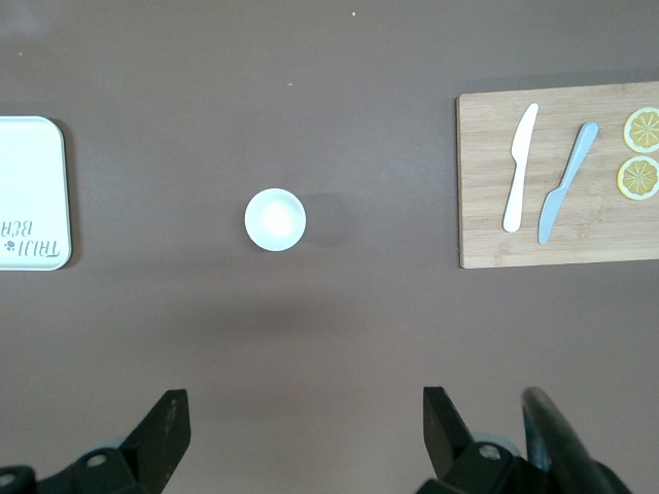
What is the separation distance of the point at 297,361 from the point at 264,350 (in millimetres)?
52

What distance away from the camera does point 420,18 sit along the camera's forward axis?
0.537 meters

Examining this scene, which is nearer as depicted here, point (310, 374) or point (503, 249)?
point (503, 249)

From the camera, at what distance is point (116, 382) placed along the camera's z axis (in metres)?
0.608

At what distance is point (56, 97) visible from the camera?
562mm

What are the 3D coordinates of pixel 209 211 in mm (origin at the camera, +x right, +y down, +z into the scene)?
(-177, -54, 575)

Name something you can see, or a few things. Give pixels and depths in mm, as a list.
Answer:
- wooden cutting board (484, 174): 546 mm

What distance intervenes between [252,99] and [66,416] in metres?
0.565

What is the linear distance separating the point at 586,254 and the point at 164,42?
66.2 cm

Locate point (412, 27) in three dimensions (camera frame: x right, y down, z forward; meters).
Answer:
(0.109, -0.302, 0.539)

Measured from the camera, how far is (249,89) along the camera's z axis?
1.818 feet

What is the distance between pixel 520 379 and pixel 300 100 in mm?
518

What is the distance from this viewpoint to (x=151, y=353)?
0.601m

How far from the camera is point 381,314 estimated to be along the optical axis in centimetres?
58.4

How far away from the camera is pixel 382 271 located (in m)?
0.578

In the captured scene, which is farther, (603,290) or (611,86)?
(603,290)

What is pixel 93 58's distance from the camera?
0.555 metres
